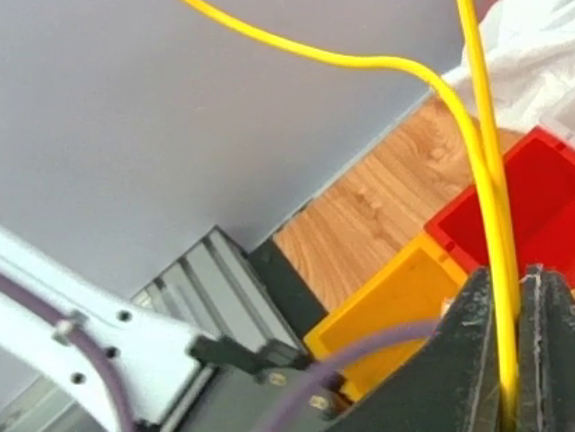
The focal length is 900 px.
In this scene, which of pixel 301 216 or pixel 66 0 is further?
pixel 301 216

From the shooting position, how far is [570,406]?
8.3cm

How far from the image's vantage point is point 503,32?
78.7 cm

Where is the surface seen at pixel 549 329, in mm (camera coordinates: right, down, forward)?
(31, 14, 105)

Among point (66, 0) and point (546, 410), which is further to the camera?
point (66, 0)

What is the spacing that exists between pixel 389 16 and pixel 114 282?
370 mm

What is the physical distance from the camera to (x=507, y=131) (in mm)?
797

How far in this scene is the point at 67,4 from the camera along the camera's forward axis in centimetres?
77.8

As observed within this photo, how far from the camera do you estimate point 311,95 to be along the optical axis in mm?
900

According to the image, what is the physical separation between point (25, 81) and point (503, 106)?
1.308 ft

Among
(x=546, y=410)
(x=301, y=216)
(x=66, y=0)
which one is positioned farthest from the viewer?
(x=301, y=216)

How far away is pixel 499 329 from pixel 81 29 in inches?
28.74

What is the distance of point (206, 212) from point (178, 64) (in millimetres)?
162

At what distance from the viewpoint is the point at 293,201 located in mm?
959

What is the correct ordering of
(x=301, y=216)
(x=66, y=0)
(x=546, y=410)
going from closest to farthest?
1. (x=546, y=410)
2. (x=66, y=0)
3. (x=301, y=216)

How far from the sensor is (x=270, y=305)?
2.773ft

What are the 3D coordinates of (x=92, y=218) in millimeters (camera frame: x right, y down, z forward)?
(-170, 1, 891)

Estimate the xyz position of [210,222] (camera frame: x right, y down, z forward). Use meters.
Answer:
(-0.070, 0.005, 0.938)

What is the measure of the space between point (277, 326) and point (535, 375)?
732 millimetres

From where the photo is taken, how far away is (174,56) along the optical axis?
833 millimetres

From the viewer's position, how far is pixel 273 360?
458mm

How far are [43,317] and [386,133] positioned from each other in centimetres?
53.3
